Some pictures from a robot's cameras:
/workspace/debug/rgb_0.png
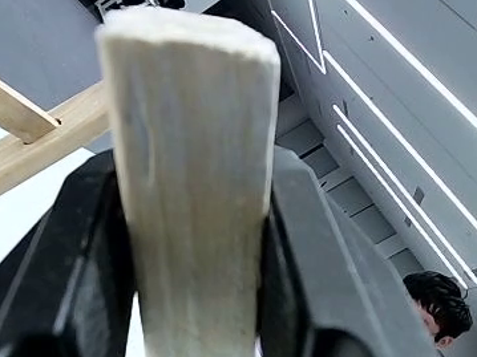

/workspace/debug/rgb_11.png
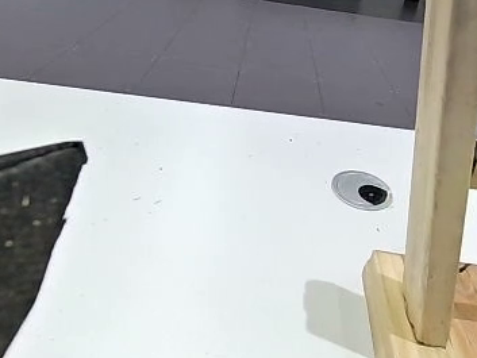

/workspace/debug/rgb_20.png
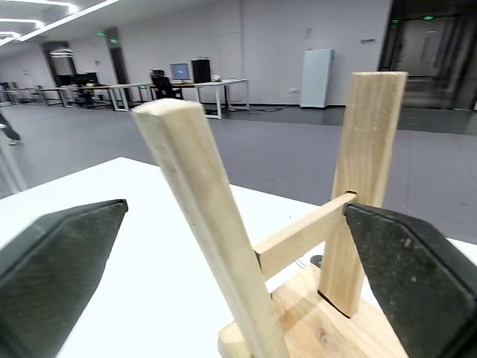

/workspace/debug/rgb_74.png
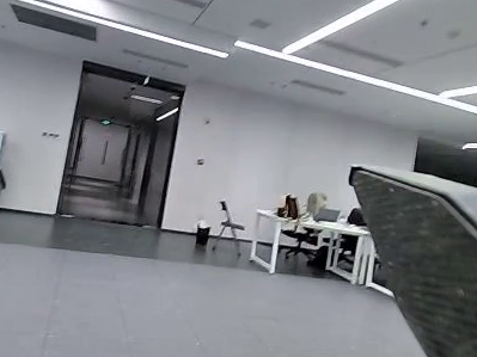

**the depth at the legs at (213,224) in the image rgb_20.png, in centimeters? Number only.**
8.4

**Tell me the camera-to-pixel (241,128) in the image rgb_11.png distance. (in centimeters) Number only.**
44.6

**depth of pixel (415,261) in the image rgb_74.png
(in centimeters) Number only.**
8.0

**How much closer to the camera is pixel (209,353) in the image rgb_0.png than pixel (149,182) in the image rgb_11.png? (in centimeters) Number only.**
27.9

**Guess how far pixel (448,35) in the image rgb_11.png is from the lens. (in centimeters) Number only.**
15.4

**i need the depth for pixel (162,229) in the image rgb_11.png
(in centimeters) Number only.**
32.4

